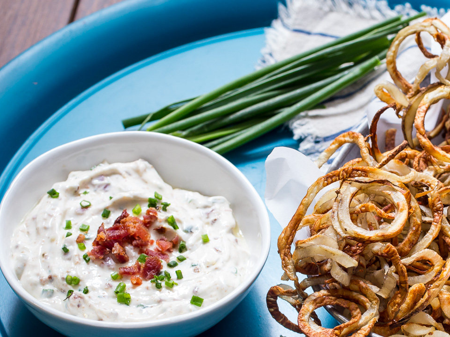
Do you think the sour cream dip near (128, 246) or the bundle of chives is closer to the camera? sour cream dip
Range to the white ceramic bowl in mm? 412
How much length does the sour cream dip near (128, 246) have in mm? 95
